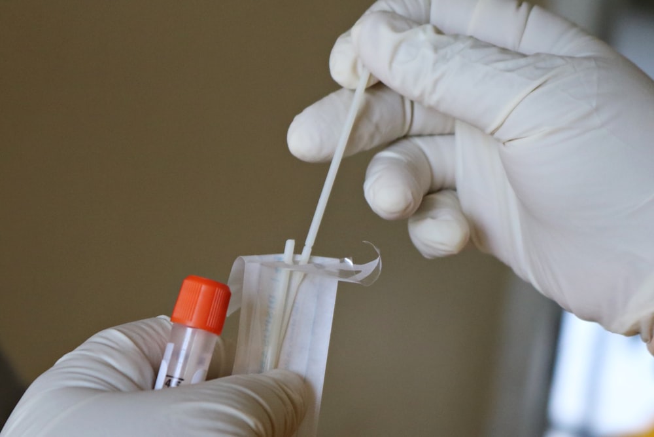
> How far into the scene is the clear plastic vial @ column 193, row 332, counting from the camera in m?
0.27 meters
